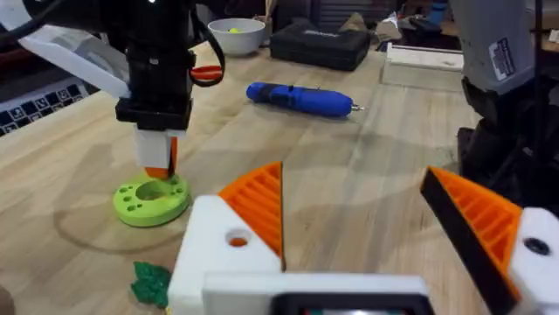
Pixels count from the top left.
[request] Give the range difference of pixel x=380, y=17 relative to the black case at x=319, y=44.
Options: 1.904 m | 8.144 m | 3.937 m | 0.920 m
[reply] 0.920 m
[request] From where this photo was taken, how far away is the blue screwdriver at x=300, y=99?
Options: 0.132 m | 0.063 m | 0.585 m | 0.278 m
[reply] 0.585 m
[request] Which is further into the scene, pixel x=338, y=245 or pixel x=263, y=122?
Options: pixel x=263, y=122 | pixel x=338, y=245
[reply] pixel x=263, y=122
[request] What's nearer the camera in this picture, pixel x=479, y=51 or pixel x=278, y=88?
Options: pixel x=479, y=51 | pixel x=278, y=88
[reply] pixel x=479, y=51
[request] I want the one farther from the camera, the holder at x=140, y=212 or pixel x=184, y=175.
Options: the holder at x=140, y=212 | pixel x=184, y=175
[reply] pixel x=184, y=175
